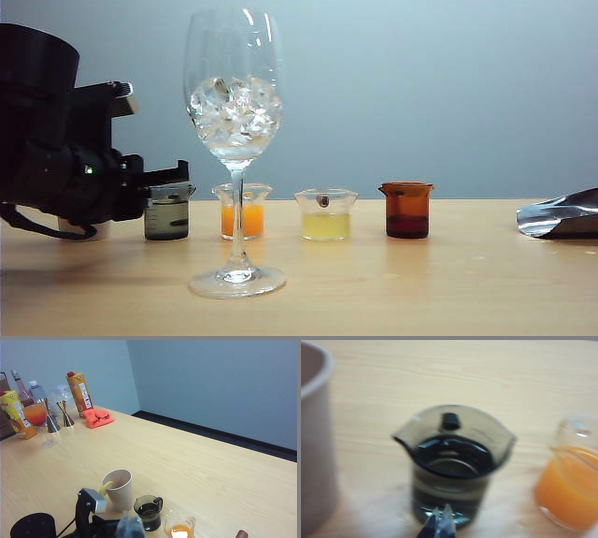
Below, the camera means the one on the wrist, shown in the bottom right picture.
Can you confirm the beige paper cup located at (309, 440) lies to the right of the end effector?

no

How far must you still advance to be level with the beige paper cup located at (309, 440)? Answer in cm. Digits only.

2.2

